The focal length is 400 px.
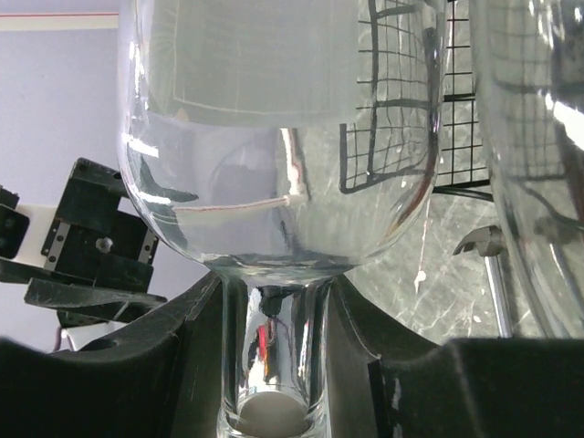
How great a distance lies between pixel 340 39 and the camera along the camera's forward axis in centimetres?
9.2

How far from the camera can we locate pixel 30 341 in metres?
0.81

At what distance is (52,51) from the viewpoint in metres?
0.67

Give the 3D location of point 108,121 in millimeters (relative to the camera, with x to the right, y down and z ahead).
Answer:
(-344, -182, 737)

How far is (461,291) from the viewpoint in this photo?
14.04 inches

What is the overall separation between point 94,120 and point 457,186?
0.66 meters

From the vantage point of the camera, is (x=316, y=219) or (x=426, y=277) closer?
(x=316, y=219)

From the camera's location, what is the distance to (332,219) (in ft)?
0.32

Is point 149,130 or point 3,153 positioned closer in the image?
point 149,130

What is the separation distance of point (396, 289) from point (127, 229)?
307 millimetres

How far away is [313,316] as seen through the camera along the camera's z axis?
11.5cm

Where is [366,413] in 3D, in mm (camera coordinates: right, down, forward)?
(11, 29, 59)

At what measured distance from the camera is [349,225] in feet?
0.33

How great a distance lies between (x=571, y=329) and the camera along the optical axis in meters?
0.26

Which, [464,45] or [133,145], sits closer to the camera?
[133,145]

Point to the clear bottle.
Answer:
(275, 137)

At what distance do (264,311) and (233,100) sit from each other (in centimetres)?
5.8

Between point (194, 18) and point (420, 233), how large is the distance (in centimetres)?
35.2
